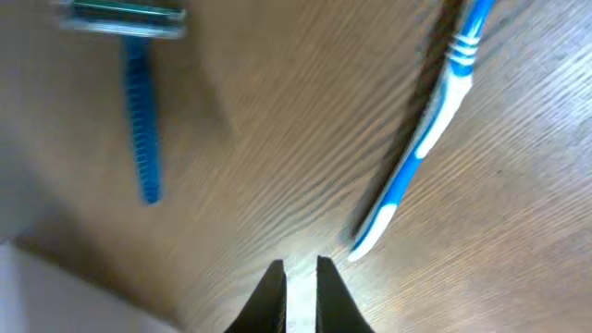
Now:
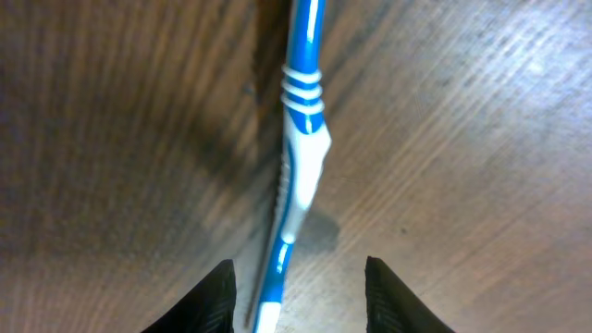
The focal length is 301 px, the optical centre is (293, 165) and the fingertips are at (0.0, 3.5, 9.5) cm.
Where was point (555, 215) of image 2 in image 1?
out of view
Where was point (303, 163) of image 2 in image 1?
[449, 99]
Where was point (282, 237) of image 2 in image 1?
[415, 153]
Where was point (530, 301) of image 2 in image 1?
out of view
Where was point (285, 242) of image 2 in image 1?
[416, 158]
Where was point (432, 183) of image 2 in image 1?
[532, 134]
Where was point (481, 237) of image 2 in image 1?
[564, 188]
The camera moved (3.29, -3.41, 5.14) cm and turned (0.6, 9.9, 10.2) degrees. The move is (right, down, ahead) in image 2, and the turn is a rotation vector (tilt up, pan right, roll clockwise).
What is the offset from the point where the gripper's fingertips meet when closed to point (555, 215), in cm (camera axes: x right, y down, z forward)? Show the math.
In image 1: out of view, so can't triangulate
Depth by eye ≈ 10.3 cm
Right of the camera = (x − centre x) × depth / focal length = (555 − 293) × 10.3 / 301 = 9.0 cm
Down from the camera = (y − centre y) × depth / focal length = (215 − 165) × 10.3 / 301 = 1.7 cm
From the fingertips = (right, down, depth) − fingertips = (9.0, 1.7, 10.3) − (0.0, 3.5, 9.5) = (9.0, -1.8, 0.8) cm
Would the fingertips close on that exact spot? no
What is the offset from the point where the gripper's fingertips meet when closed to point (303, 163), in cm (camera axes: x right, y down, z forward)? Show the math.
In image 1: (449, 99)
Lens distortion: small
Without the rotation = (449, 99) rotated by (-0.6, -9.9, -10.2) degrees = (375, 86)
Shift in y = 86 − 163 = -77 px
Pixels from centre = 86 − 165 = -79 px
Depth = (focal length × move down − pixels from centre × move ahead) / shift = (301 × (-3.41) − (-79) × 5.14) / (-77) = (-1026.41 − (-406.06)) / (-77) = -620.35 / (-77) = 8.1 cm
Right of the camera = (x − centre x) × depth / focal length = (303 − 293) × 8.1 / 301 = 0.3 cm
Down from the camera = (y − centre y) × depth / focal length = (163 − 165) × 8.1 / 301 = -0.1 cm
From the fingertips = (right, down, depth) − fingertips = (0.3, -0.1, 8.1) − (0.0, 3.5, 9.5) = (0.3, -3.6, -1.4) cm
Would the fingertips close on that exact spot? no
